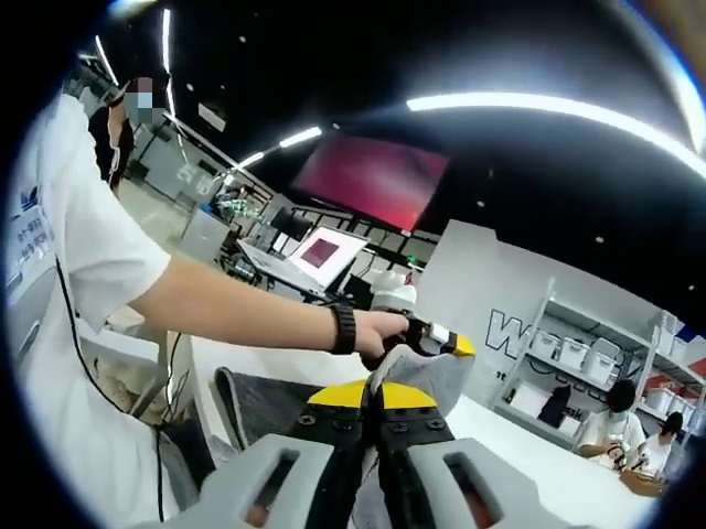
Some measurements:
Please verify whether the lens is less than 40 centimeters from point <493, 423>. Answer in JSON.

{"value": false}

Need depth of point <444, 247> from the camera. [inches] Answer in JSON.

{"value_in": 125.5}

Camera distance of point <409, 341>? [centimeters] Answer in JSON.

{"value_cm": 34.6}

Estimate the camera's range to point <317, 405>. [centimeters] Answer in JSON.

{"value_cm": 8.3}

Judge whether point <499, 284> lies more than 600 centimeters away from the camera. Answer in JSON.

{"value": false}

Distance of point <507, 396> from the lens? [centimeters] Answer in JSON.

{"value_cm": 186.7}

